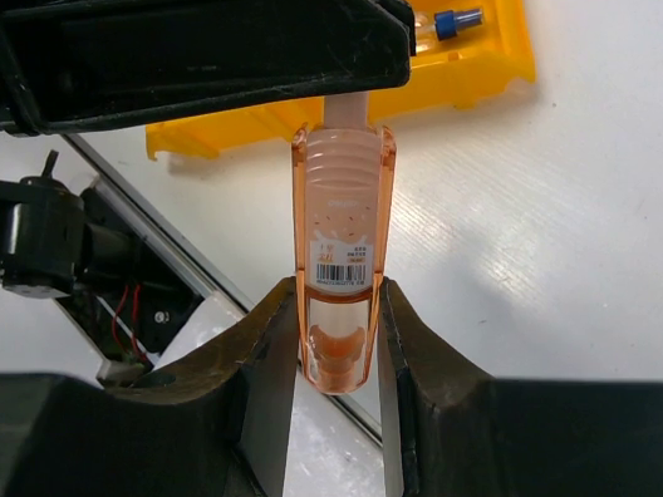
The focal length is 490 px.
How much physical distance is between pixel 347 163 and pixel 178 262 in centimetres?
37.7

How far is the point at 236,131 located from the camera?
44.1cm

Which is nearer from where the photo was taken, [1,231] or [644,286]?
[644,286]

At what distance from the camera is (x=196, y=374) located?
0.08 meters

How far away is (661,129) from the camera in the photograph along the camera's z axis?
1.110 feet

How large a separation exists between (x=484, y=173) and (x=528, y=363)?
0.15 metres

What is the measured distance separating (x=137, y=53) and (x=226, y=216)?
36.6cm

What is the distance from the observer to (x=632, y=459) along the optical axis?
0.03m

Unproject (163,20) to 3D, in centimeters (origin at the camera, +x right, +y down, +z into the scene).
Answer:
(-3.5, -4.8, 10.3)

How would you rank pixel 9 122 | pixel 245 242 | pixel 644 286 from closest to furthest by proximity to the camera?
pixel 9 122 → pixel 644 286 → pixel 245 242

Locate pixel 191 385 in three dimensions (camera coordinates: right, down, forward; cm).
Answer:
(-2.0, 2.0, 7.3)

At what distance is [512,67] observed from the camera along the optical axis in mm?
346

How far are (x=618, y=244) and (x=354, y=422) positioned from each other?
23.3 centimetres

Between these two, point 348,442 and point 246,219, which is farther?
point 246,219

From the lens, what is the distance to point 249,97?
0.360ft

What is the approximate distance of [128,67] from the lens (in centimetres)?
10.8

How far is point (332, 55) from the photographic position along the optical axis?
106mm

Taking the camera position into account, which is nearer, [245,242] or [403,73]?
[403,73]

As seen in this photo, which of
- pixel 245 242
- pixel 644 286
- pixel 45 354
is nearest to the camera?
pixel 644 286

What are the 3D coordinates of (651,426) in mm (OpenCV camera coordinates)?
(21, 12, 31)

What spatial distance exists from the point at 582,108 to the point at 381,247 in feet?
1.01

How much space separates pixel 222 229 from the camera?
467 millimetres

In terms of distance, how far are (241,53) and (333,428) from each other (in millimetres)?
330
